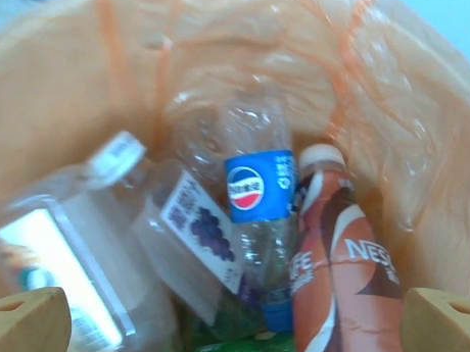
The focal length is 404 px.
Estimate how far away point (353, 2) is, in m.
0.203
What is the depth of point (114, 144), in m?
0.240
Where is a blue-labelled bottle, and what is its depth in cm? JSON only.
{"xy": [260, 226], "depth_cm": 24.4}
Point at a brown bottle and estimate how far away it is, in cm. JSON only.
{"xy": [342, 317], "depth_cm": 18.6}
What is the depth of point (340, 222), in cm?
23.2
